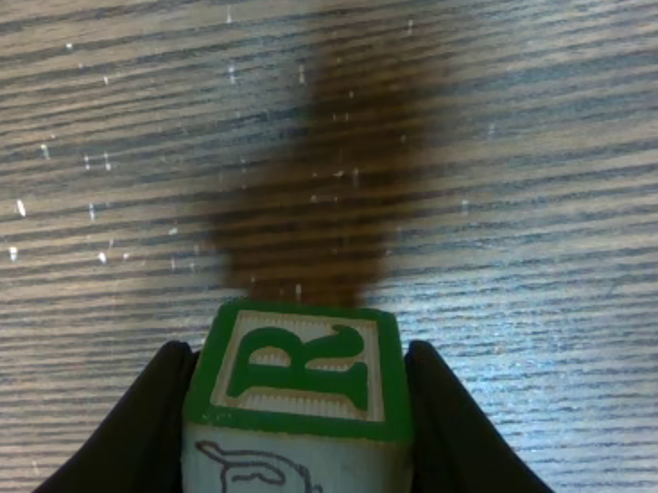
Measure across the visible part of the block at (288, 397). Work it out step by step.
Physical size: about 2.9 cm
Opposite edges: (187, 397), (407, 397)
Size in pixels = 407 - 187 = 220 px
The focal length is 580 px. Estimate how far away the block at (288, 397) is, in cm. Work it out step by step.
Depth = focal length * physical size / size in pixels = 580 * 2.9 / 220 = 7.6 cm
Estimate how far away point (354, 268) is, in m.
0.114
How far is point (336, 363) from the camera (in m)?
0.082
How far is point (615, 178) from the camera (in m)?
0.103
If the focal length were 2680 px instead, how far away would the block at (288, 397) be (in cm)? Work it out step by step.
Depth = focal length * physical size / size in pixels = 2680 * 2.9 / 220 = 35.3 cm
